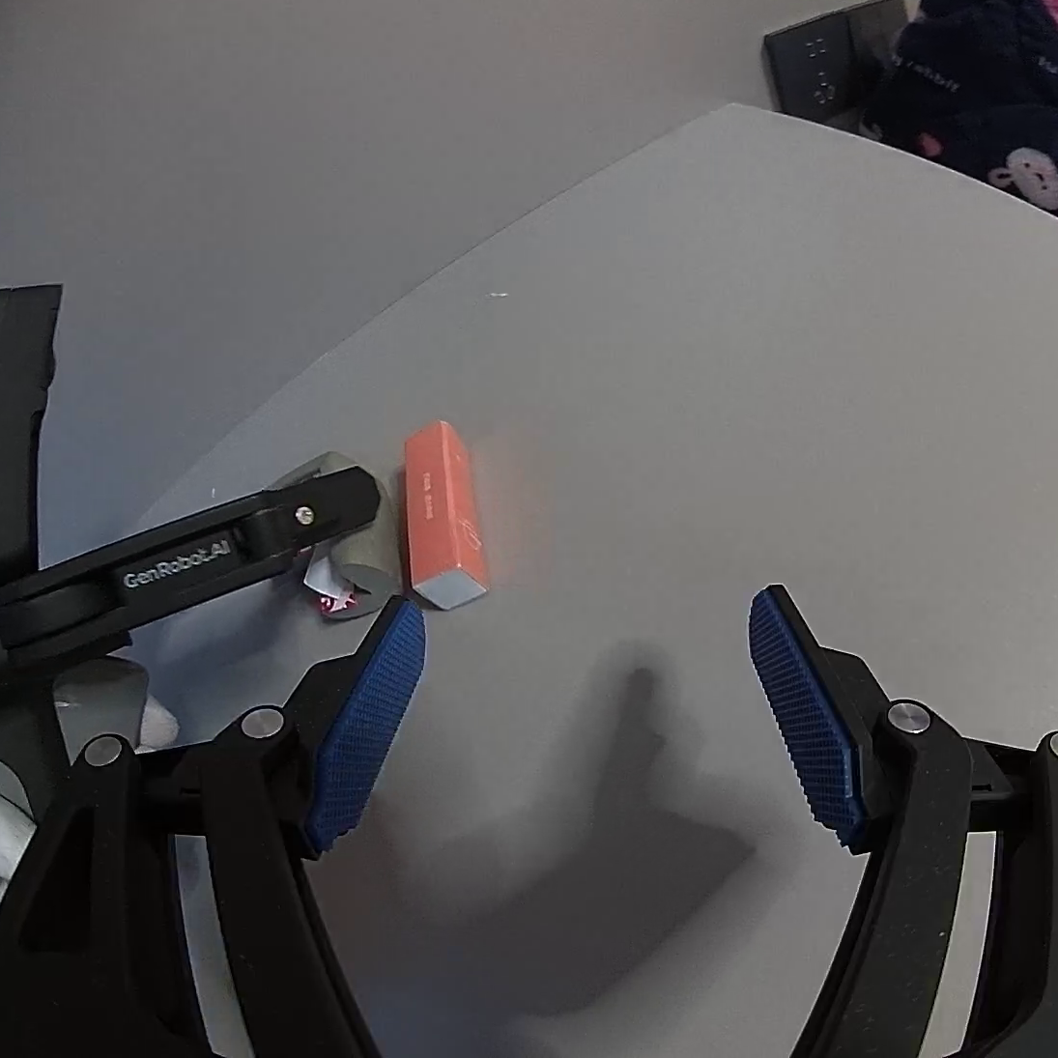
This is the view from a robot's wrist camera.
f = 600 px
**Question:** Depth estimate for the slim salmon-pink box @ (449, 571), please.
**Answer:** 6.9 in

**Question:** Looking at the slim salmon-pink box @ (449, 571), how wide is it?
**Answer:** 0.9 in

